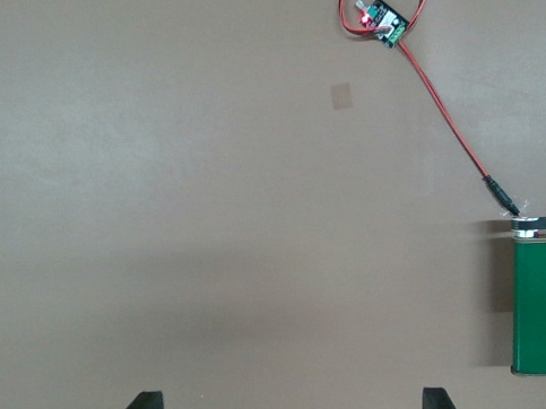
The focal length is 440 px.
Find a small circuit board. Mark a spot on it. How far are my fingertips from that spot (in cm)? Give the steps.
Where the fingertips would meet: pixel (295, 399), depth ≈ 16.4 cm
Small circuit board: pixel (379, 15), depth ≈ 50.5 cm
Ahead = object depth - fingertip depth = 50.5 - 16.4 = 34.1 cm
Right of the fingertips ≈ 7.5 cm
Down from the fingertips ≈ -31.7 cm
Total distance = sqrt(ahead^2 + right^2 + down^2) = sqrt(34.1^2 + 7.5^2 + (-31.7)^2) = 47.2 cm
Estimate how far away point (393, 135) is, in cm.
53.2
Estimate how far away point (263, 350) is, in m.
0.581
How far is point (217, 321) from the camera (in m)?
0.580
